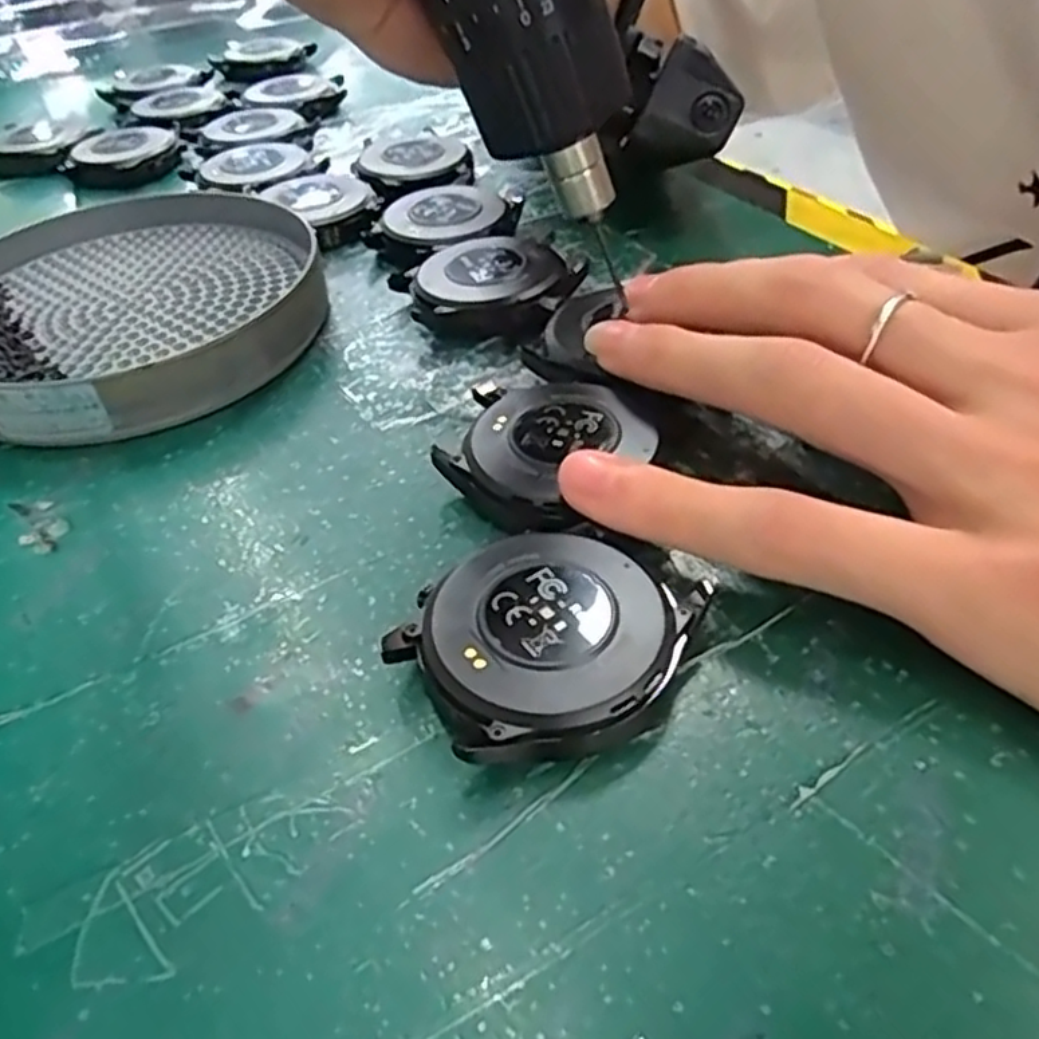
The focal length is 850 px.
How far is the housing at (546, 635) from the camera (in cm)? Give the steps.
Edge pixels: (381, 643), (691, 643)
Physical size ≈ 5.5 cm
Size in pixels = 691 - 381 = 310 px
Distance from the camera = focal length * physical size / size in pixels = 850 * 5.5 / 310 = 15.1 cm
